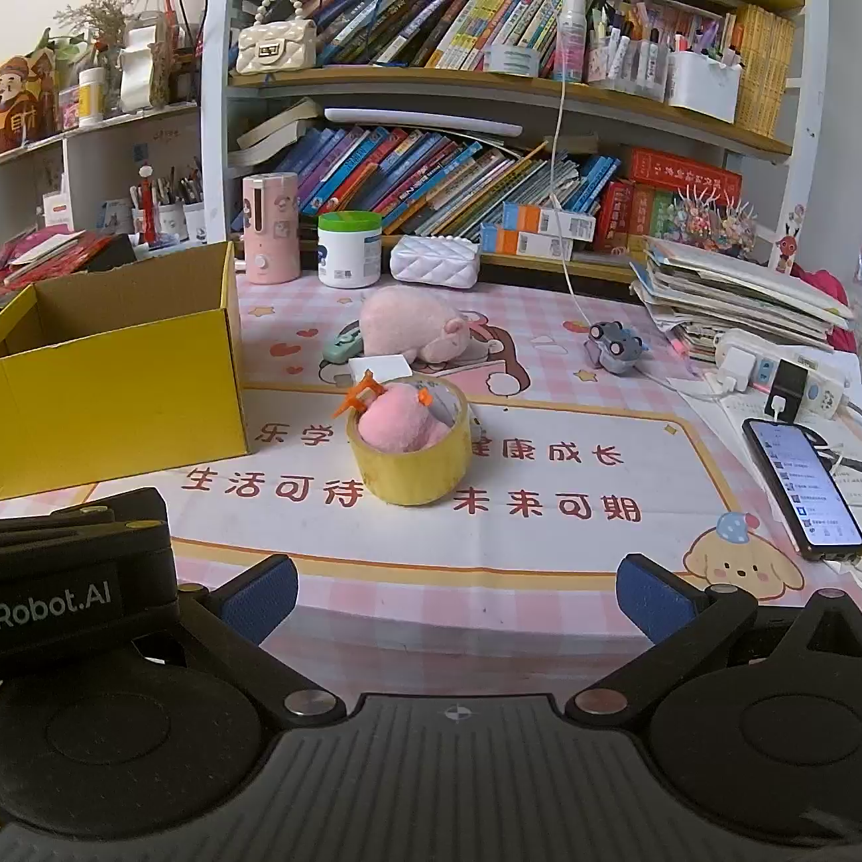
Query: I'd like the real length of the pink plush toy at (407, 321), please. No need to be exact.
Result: 4 inches
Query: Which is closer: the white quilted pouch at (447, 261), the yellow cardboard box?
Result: The yellow cardboard box
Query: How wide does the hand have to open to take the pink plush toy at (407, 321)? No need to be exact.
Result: 3 inches
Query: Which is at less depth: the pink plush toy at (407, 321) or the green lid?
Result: The pink plush toy
